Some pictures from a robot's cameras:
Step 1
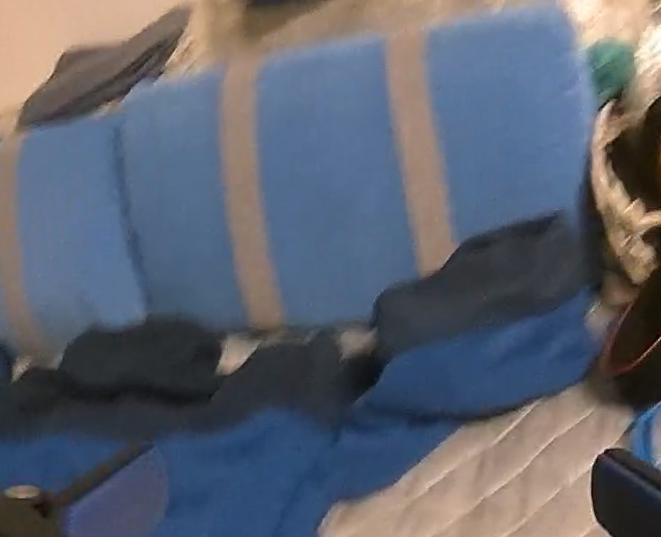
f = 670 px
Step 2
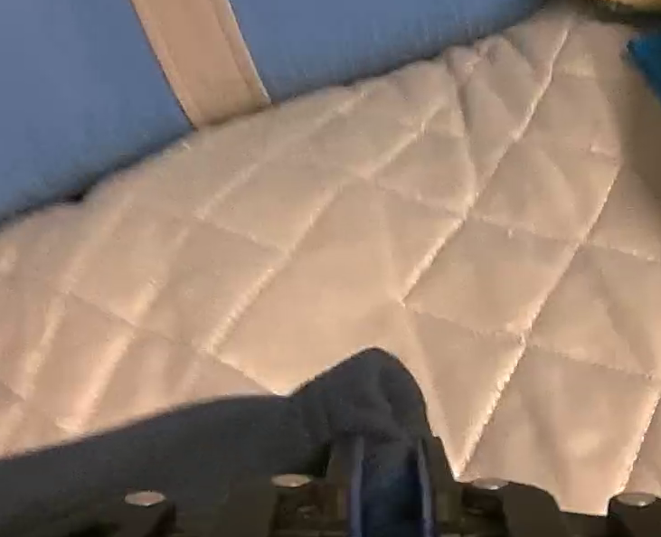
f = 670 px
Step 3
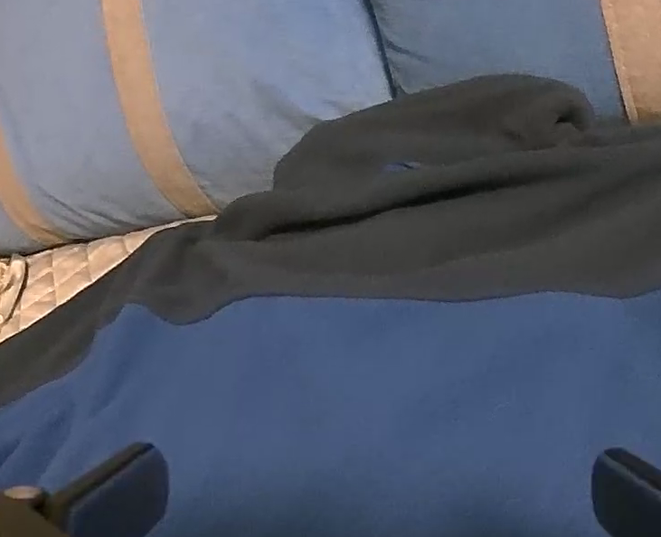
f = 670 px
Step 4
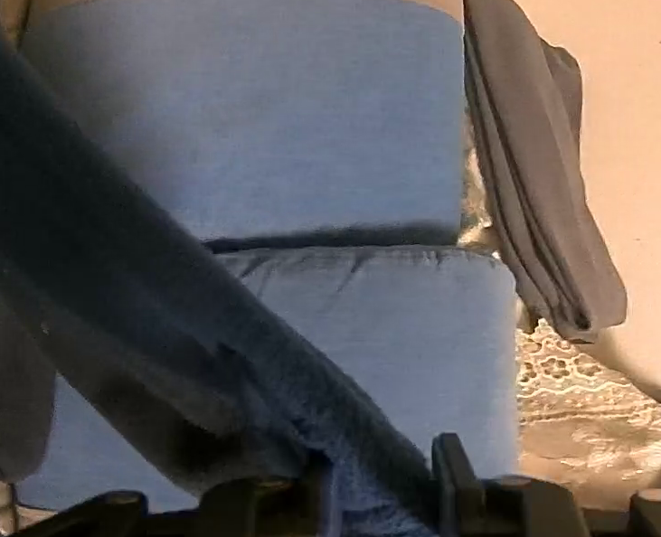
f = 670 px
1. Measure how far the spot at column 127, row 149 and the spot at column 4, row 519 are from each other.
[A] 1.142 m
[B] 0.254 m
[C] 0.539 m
[B]
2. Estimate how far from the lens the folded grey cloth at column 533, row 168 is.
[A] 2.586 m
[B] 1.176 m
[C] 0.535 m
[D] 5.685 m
[C]
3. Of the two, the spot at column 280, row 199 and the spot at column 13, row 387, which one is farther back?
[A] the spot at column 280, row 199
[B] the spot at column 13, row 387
[A]
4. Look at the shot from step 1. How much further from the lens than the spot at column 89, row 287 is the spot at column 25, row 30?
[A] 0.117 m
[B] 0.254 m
[B]
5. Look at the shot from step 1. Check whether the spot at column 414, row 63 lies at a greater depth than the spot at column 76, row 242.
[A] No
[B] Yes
[A]
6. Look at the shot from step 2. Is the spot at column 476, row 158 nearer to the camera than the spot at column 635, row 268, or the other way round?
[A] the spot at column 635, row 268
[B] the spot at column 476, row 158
[A]
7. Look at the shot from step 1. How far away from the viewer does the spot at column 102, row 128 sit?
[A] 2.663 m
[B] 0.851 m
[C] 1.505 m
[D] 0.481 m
[B]
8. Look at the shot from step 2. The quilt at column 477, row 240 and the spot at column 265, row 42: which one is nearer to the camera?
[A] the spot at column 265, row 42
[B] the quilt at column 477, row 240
[B]
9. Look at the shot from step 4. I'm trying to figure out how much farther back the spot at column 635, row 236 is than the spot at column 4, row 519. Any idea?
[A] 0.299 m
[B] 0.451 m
[A]
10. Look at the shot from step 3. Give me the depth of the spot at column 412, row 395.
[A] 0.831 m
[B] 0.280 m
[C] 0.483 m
[B]
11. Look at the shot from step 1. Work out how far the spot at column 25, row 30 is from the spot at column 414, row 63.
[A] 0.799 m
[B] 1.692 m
[A]
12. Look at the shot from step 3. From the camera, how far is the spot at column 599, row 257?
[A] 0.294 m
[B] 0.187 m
[A]
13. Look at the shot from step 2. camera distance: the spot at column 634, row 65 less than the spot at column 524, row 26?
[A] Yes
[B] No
[A]
